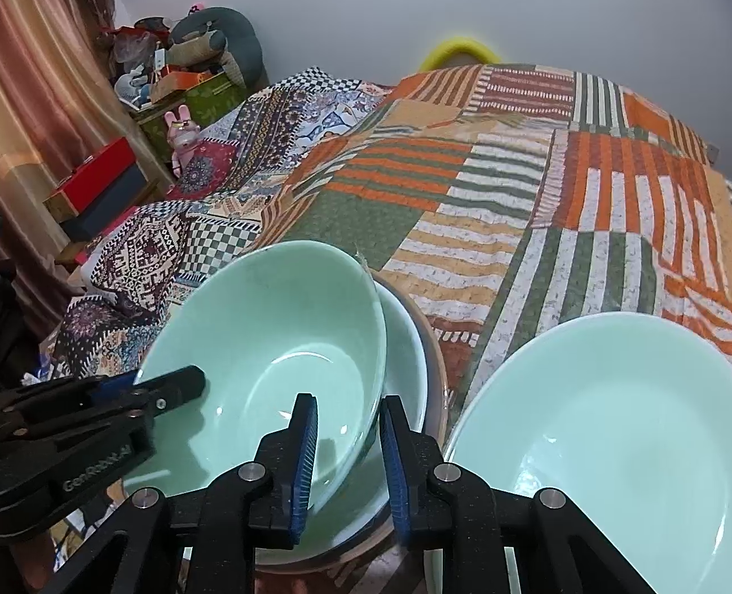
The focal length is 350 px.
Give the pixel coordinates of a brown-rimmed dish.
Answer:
(437, 366)

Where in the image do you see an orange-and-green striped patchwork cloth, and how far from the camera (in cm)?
[552, 203], 24.5 cm

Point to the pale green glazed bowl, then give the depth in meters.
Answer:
[270, 355], 0.180 meters

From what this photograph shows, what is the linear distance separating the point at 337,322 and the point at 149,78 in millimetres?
1733

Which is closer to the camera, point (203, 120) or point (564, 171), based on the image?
point (564, 171)

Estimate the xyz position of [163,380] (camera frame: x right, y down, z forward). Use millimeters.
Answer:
(-97, 39, 144)

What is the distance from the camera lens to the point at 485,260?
0.218 meters

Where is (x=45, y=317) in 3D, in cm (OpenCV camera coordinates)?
(-137.1, 5.5, 102.5)

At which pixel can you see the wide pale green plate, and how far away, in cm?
[609, 445], 12.1 cm

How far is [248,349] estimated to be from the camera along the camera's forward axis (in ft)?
0.589

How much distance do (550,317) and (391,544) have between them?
0.456ft

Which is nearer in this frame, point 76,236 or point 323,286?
point 323,286

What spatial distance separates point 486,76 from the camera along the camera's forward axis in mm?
583

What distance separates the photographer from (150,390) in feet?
0.443

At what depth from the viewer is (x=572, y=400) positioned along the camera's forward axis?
0.137 metres

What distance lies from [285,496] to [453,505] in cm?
3.8

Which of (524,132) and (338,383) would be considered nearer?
(338,383)

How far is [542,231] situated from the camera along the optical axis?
0.221m

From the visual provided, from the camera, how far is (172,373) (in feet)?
0.494

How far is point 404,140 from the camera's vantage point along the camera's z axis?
0.347 meters

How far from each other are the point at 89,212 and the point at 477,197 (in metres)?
0.911
